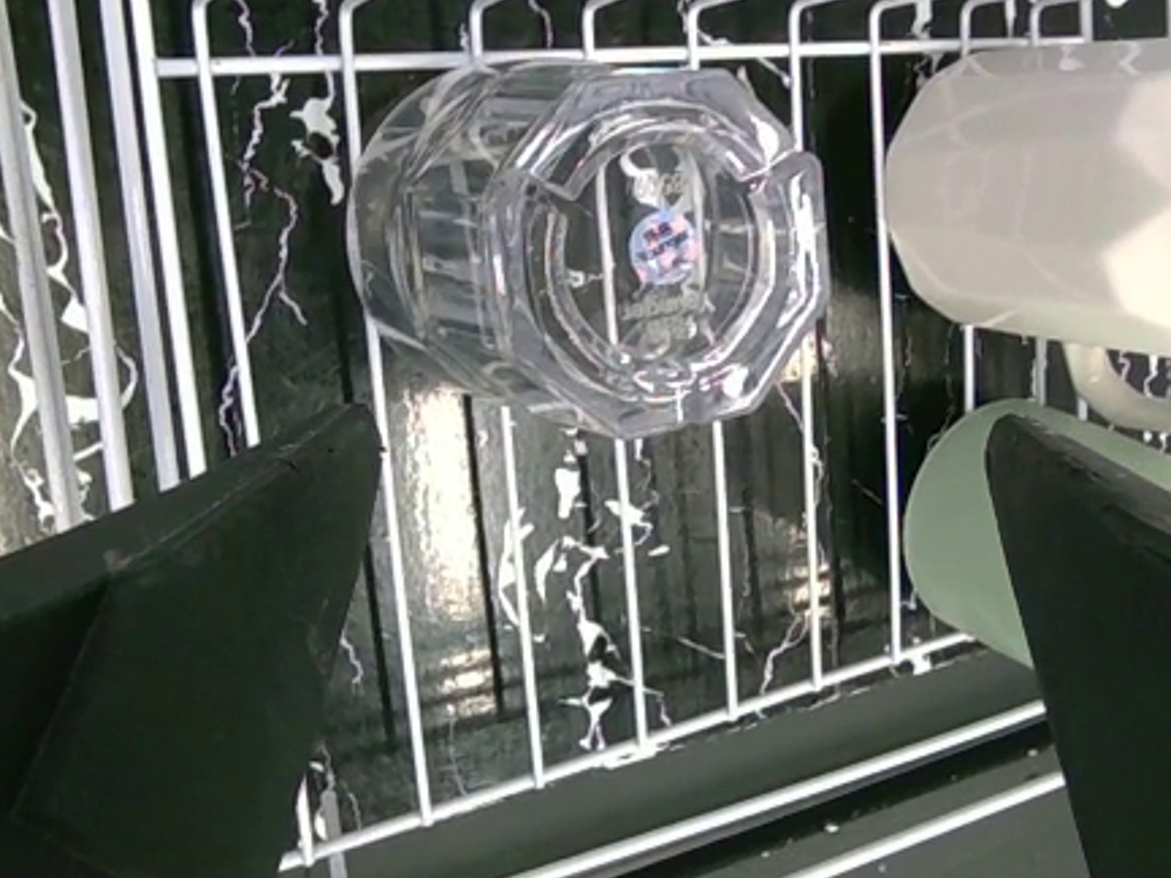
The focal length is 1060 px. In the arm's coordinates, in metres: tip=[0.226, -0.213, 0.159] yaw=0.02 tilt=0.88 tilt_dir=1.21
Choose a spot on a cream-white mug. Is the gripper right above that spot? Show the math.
Cream-white mug: pixel (1158, 191)
Where the gripper would land: (604, 394)
Offset right in the image ~ 0.125 m
Offset up in the image ~ 0.039 m
Image right, in the arm's axes = (cos(yaw), sin(yaw)) = (cos(0.02), sin(0.02)) = (1.000, 0.020)
Image up, in the arm's axes = (-sin(yaw), cos(yaw)) = (-0.020, 1.000)
Move = offset right * image right + offset up * image up = 0.125 * (1.000, 0.020) + 0.039 * (-0.020, 1.000) = (0.124, 0.042) m
Target = tip + move = (0.226, -0.213) + (0.124, 0.042) = (0.350, -0.171) m
Length of the move = sqrt(0.124**2 + 0.042**2) = 0.131 m
Lined up (within 0.02 m)? 0.131 >= 0.02, so no
